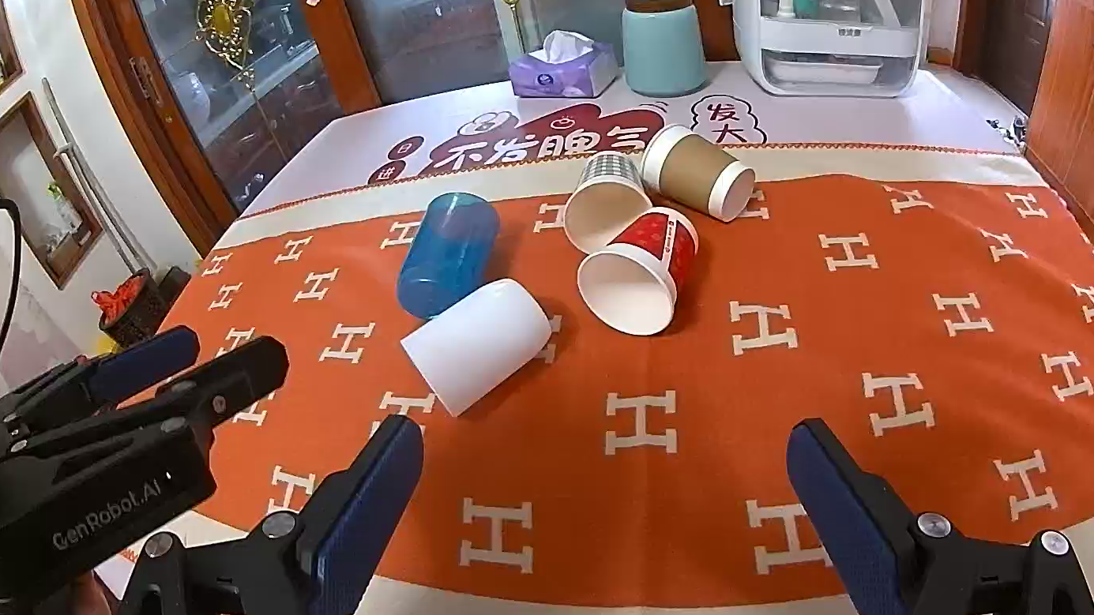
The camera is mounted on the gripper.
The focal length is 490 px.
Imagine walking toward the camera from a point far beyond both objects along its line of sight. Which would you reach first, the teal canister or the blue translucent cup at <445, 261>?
the teal canister
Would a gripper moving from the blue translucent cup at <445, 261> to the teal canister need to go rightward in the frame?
yes
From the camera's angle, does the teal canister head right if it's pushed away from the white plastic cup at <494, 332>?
yes
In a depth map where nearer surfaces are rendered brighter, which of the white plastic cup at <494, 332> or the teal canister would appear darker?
the teal canister
